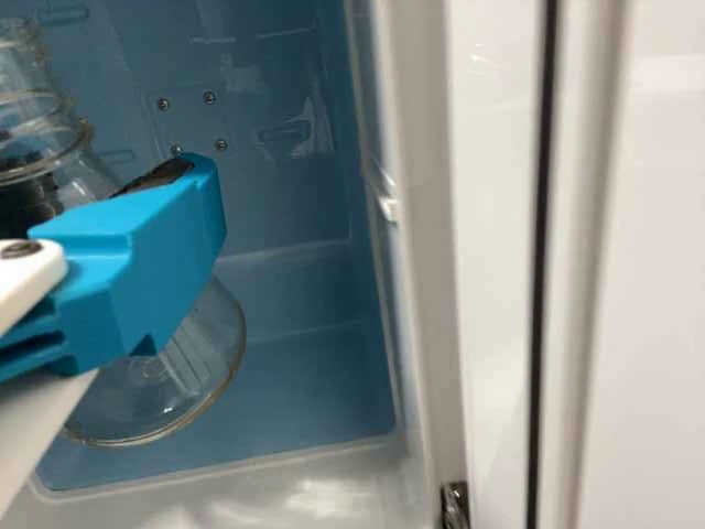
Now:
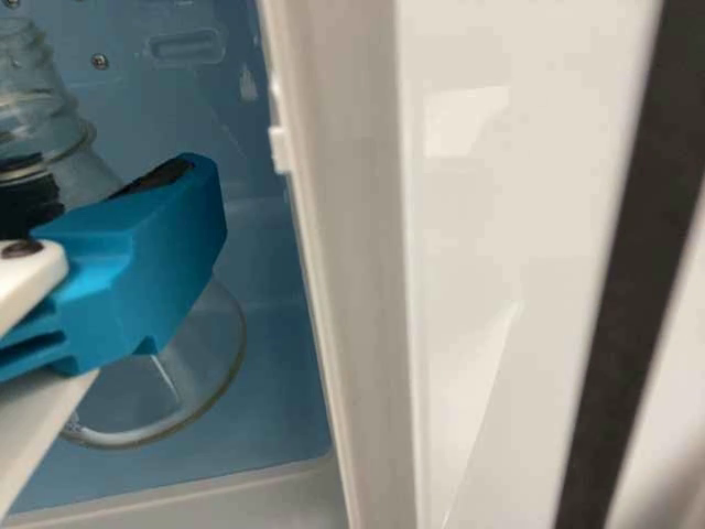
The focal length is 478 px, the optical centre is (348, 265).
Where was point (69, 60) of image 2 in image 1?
[199, 144]
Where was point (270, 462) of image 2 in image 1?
[348, 438]
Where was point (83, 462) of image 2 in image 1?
[206, 439]
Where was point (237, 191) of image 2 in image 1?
[313, 235]
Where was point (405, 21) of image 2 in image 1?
[454, 160]
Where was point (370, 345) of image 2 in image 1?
[436, 312]
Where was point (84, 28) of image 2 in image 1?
[211, 121]
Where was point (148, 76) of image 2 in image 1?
[253, 153]
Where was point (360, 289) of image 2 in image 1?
[431, 280]
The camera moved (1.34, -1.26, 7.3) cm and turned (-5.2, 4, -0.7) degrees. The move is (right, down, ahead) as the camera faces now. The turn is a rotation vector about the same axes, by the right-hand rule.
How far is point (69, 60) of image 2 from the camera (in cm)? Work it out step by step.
Same point in image 1: (199, 144)
Lens distortion: small
With the camera's turn undone = (199, 144) rotated by (5.2, -4, 0.7) degrees = (158, 91)
Shift in x = 158 - 69 = 89 px
Pixels from centre = 158 - 348 = -190 px
Depth = (focal length * move right - pixels from centre * move ahead) / shift = (478 * 1.34 - (-190) * 7.3) / 89 = (640.52 - (-1387)) / 89 = 2027.52 / 89 = 22.8 cm
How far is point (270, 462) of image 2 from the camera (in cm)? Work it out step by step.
Same point in image 1: (348, 438)
Lens distortion: small
With the camera's turn undone = (348, 438) rotated by (5.2, -4, 0.7) degrees = (313, 391)
Shift in y = 391 - 462 = -71 px
Pixels from centre = 391 - 265 = 126 px
Depth = (focal length * move down - pixels from centre * move ahead) / shift = (478 * (-1.26) - 126 * 7.3) / (-71) = (-602.28 - 919.8) / (-71) = -1522.08 / (-71) = 21.4 cm
